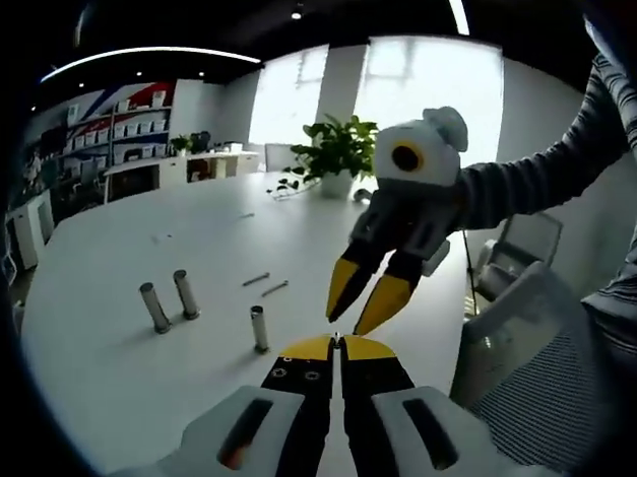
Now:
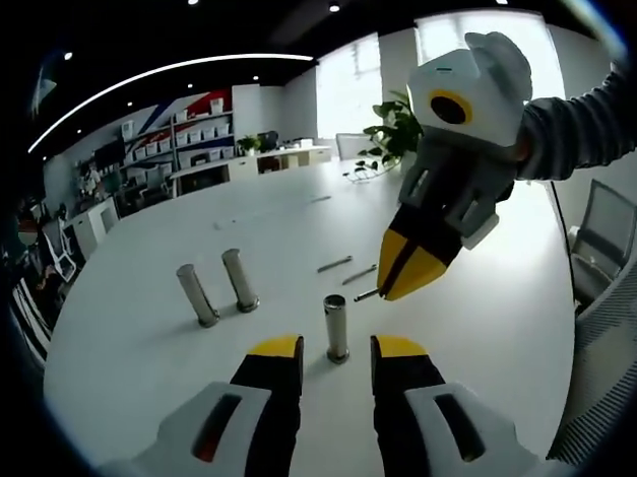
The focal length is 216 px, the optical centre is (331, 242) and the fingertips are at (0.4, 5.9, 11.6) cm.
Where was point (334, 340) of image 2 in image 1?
[258, 337]
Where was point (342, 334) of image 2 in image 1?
[263, 333]
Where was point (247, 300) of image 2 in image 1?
[192, 310]
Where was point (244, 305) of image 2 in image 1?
[189, 314]
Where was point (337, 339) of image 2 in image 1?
[260, 337]
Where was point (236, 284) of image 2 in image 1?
[184, 298]
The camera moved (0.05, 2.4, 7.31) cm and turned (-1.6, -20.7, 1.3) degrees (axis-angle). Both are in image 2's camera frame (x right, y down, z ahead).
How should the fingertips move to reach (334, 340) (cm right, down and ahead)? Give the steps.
In image 1: (258, 337)
Lens distortion: too large to triangulate
Depth ≈ 14.4 cm
Right of the camera ≈ 0.2 cm
Down from the camera ≈ 7.1 cm
From the fingertips = (right, down, depth) − fingertips = (0.2, 7.1, 14.4) − (0.4, 5.9, 11.6) = (-0.2, 1.2, 2.8) cm
If I closed now, would that point be between the fingertips? no
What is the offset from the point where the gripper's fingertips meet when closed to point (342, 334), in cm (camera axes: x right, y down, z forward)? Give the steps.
In image 1: (263, 333)
Lens distortion: too large to triangulate
Depth ≈ 14.1 cm
Right of the camera ≈ 0.8 cm
Down from the camera ≈ 6.5 cm
From the fingertips = (right, down, depth) − fingertips = (0.8, 6.5, 14.1) − (0.4, 5.9, 11.6) = (0.4, 0.6, 2.5) cm
If I closed now, would that point be between the fingertips? no
